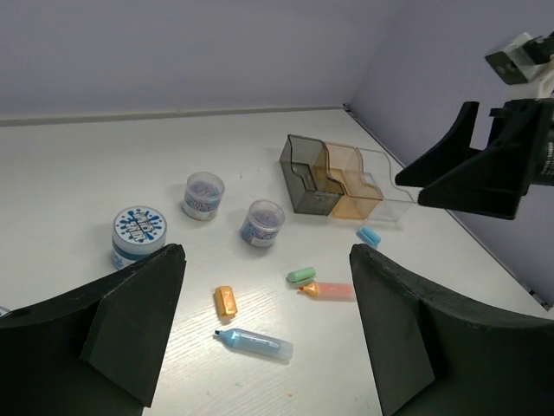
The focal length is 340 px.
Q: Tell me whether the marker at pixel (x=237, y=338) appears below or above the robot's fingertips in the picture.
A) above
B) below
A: B
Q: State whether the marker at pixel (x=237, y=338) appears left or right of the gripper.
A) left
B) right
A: A
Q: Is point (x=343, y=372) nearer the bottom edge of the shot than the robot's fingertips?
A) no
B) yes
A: B
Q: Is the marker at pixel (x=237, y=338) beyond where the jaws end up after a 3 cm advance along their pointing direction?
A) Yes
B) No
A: A
